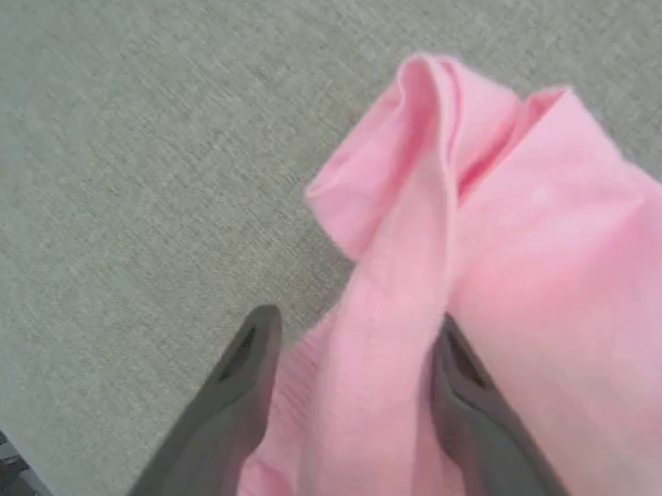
| the spot at pixel (x=52, y=233) minus the spot at pixel (x=390, y=64) depth | 2.7 centimeters |
| distance the spot at pixel (x=390, y=64) to the spot at pixel (x=181, y=86) | 7.1 centimeters |
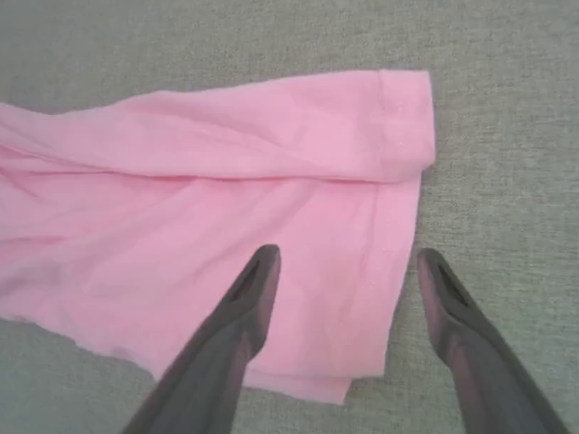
| the spot at pixel (x=86, y=220) minus the spot at pixel (x=520, y=27) depth | 6.6 centimeters |
| distance the spot at pixel (x=520, y=27) to the spot at pixel (x=502, y=376) | 13.9 centimeters |
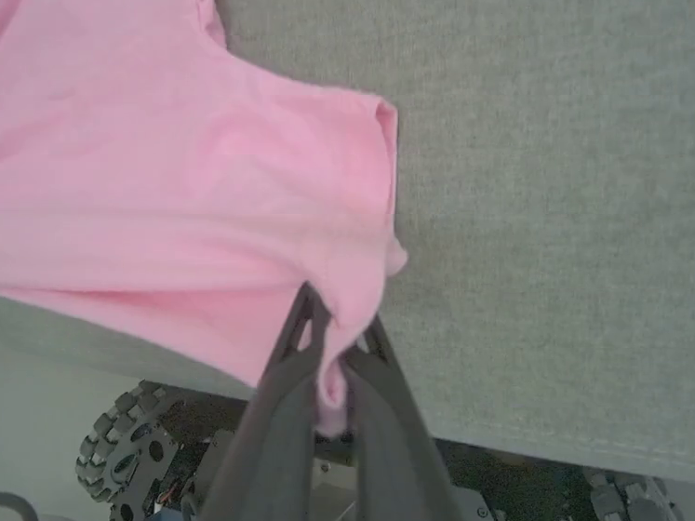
| the spot at pixel (x=15, y=76) minus the spot at pixel (x=529, y=238) depth | 9.5 centimeters |
| distance the spot at pixel (x=638, y=352) to the spot at pixel (x=568, y=370) | 2.1 centimeters |
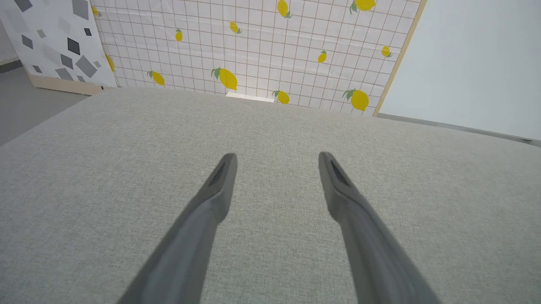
| distance the spot at pixel (x=309, y=248) to the spot at pixel (x=39, y=183) | 28.7 centimeters |
